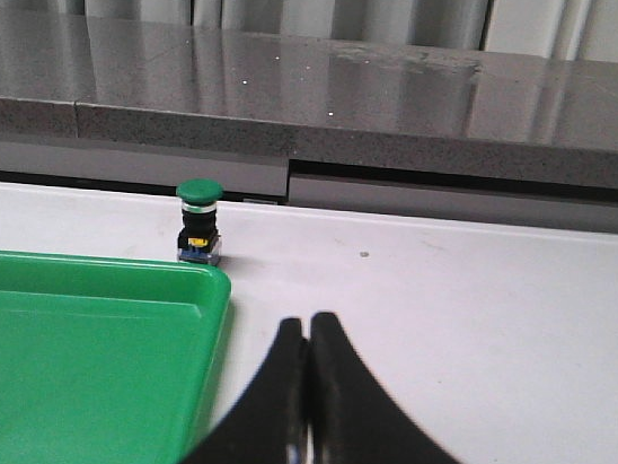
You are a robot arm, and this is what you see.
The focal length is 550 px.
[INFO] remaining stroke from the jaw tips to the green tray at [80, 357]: 22.9 centimetres.
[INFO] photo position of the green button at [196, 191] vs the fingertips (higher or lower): Higher.
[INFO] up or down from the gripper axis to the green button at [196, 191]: Down.
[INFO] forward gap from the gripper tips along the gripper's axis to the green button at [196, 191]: 34.4 centimetres.
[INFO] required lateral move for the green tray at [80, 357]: Left.
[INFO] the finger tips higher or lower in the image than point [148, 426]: Higher.
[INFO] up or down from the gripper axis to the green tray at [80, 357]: Down.
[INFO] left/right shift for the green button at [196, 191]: Left: 9.3 centimetres.
